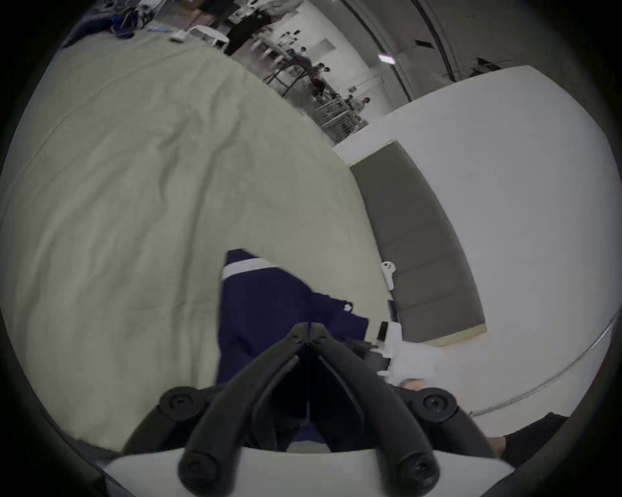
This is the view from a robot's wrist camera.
Q1. Estimate the camera's range to the surface at 311,94. In centimetres, please.
A1. 511.5 centimeters

Q2. How much farther into the scene does the surface at 252,163 lie than the surface at 249,270 (centimetres)?
A2. 9.3 centimeters

Q3. camera to the surface at 260,249 distance pls
In centimetres, please.
A3. 27.3 centimeters

Q4. Is it the surface at 219,312 or the surface at 437,284 that's closer to the camera?
A4. The surface at 219,312

Q5. For this image, is the surface at 329,169 less than 60 centimeters away from the camera?
A5. No

Q6. Q: distance between the surface at 311,94 and the surface at 252,163 (centimetres)?
A6. 717.7 centimeters

